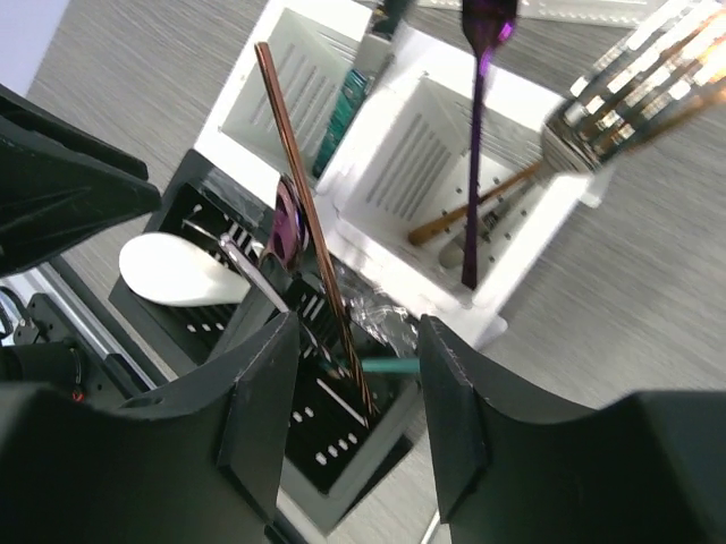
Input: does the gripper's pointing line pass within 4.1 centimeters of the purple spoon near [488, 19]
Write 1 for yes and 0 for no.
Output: 0
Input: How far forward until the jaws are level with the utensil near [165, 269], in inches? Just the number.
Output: 3.3
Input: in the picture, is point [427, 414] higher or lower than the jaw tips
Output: lower
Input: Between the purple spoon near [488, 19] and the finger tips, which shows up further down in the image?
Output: the finger tips
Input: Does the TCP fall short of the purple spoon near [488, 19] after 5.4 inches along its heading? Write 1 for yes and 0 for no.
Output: 0
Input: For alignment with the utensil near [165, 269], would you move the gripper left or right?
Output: left
